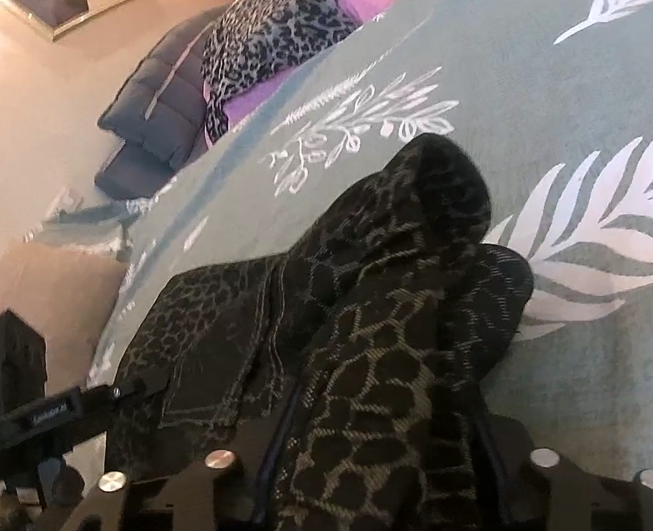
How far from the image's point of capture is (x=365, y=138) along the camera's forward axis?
0.350 m

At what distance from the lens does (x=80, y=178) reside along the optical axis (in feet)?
4.157

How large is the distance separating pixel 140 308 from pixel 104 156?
1.165 m

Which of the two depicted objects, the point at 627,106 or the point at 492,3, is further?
the point at 492,3

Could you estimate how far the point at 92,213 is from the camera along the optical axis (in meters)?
1.028

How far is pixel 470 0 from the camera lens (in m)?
0.381

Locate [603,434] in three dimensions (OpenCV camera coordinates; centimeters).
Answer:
(8.2, 5.0, 8.2)

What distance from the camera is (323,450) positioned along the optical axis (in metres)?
0.077

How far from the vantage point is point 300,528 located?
0.063 metres

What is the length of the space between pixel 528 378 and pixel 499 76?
246 millimetres

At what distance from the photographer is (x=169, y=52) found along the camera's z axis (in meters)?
1.551

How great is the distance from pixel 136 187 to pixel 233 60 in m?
0.640

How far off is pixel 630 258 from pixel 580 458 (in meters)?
0.077

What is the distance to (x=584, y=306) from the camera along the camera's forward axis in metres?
0.113

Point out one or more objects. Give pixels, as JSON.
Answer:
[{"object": "pants", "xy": [383, 320]}]

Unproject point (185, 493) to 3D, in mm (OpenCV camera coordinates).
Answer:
(-32, 47, 65)

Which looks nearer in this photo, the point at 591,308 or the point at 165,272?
the point at 591,308

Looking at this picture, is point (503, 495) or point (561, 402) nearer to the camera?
point (503, 495)
